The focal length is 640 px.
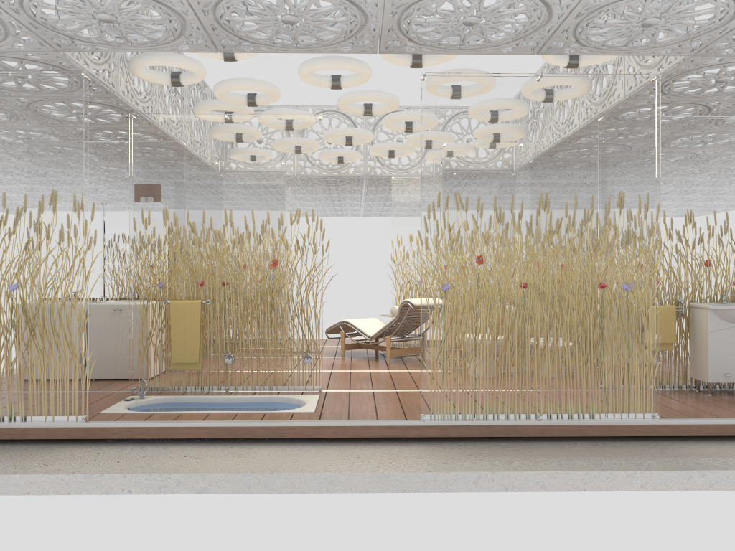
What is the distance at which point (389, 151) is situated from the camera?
1018cm

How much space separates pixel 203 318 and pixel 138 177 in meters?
1.46

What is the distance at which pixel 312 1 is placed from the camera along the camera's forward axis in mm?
3941

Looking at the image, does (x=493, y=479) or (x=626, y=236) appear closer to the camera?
(x=493, y=479)

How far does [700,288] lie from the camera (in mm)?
6055

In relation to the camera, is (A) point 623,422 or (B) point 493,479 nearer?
(B) point 493,479

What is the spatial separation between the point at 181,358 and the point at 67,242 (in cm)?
163

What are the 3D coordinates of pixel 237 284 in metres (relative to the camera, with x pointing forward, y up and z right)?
(5.97, -0.08, -1.21)

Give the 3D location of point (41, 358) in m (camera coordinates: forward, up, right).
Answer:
(4.70, -0.61, -2.41)

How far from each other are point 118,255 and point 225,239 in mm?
1901

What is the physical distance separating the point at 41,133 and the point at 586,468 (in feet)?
14.8

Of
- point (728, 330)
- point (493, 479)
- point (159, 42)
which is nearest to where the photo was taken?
point (493, 479)

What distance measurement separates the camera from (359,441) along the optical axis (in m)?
4.82

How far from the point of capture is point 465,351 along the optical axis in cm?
475

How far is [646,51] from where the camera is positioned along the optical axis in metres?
4.85

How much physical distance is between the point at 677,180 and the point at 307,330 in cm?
379

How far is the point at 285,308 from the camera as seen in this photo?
19.6 ft

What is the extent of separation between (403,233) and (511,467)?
591 centimetres

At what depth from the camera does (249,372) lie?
5971mm

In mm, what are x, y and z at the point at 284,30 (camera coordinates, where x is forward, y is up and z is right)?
(4415, 1700, -575)

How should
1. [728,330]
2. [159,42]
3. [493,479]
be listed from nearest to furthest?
1. [493,479]
2. [159,42]
3. [728,330]

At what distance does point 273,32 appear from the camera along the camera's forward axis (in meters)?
4.45
